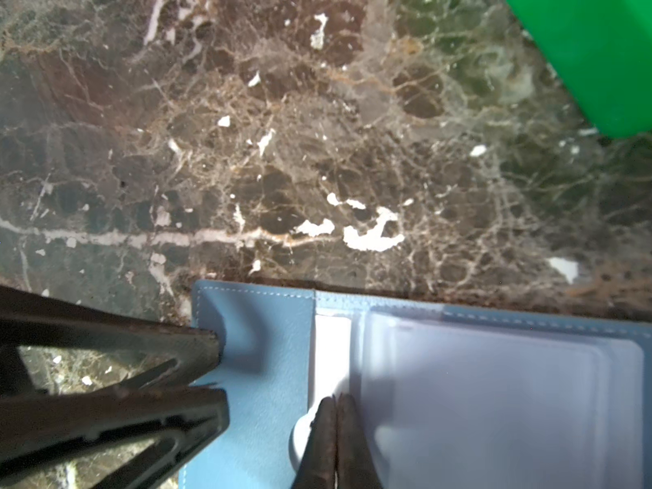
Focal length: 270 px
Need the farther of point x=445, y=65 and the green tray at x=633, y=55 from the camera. I think point x=445, y=65.
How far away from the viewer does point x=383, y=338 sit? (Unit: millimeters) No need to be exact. Estimated at 92 millimetres.
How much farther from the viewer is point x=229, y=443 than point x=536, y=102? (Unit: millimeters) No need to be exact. Around 29 millimetres deeper.
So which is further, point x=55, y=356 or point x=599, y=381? Point x=55, y=356, by depth.
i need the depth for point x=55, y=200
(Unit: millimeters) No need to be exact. I'd say 159 millimetres.
